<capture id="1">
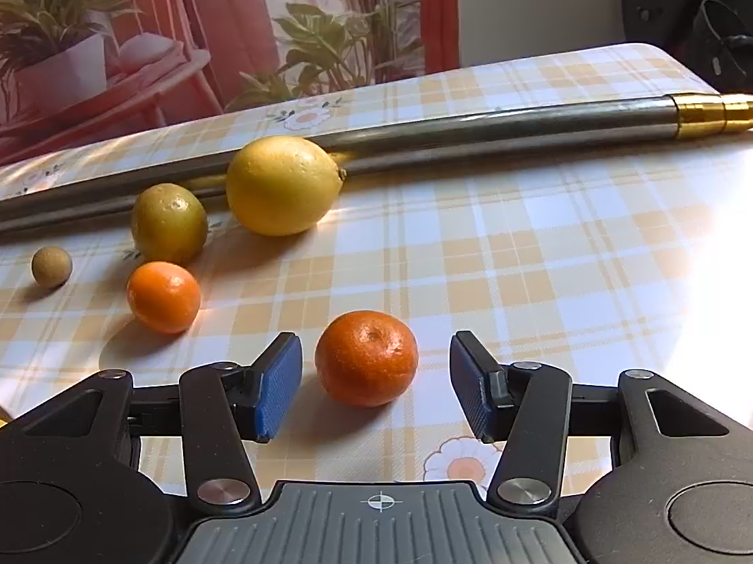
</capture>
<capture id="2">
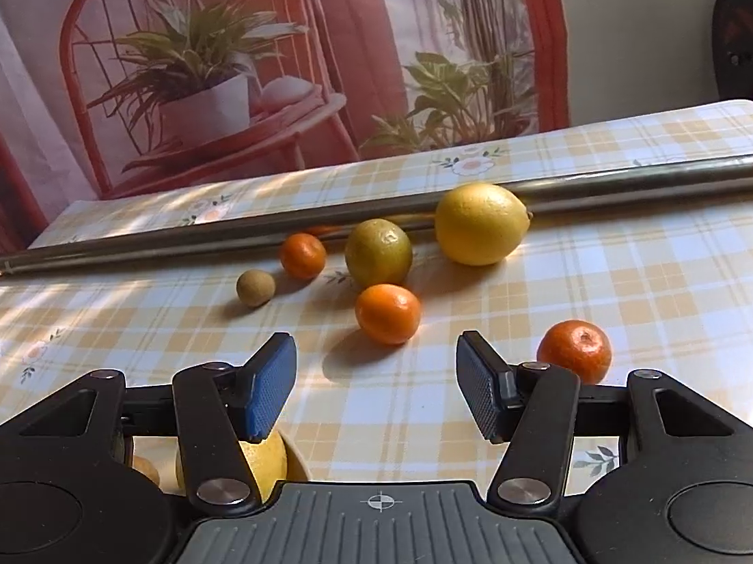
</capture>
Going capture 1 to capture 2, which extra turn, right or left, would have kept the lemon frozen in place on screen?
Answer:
right
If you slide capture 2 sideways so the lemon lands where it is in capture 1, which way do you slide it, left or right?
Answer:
left
